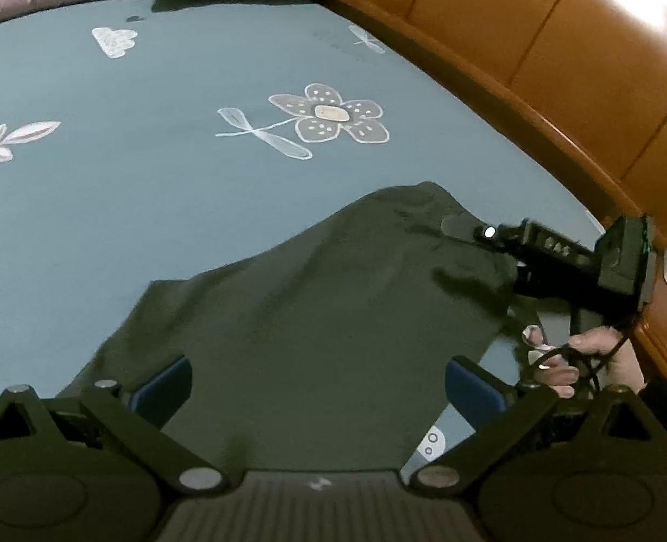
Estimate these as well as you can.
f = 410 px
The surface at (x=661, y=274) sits 51.1 cm from the camera.
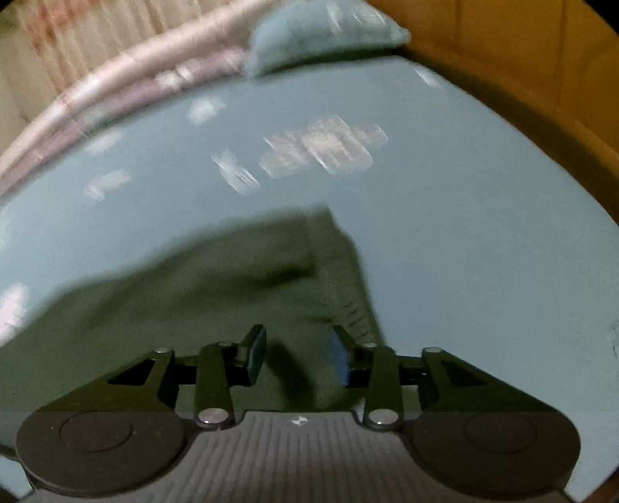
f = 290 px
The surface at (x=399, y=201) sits 26.2 cm from the camera.
